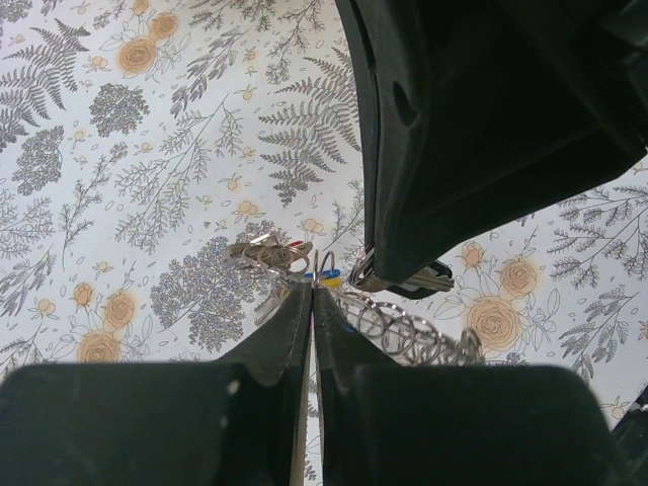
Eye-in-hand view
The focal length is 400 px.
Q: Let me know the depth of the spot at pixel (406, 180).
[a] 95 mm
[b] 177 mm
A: [a]
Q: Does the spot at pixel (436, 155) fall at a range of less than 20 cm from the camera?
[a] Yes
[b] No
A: [a]
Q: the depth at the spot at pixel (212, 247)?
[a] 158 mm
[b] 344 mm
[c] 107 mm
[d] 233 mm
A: [b]
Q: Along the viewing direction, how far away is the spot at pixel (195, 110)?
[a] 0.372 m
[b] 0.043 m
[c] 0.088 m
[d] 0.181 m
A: [a]
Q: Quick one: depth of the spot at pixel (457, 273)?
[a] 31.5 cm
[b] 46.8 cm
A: [a]
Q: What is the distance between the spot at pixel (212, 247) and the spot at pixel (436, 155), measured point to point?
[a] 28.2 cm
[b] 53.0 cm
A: [a]
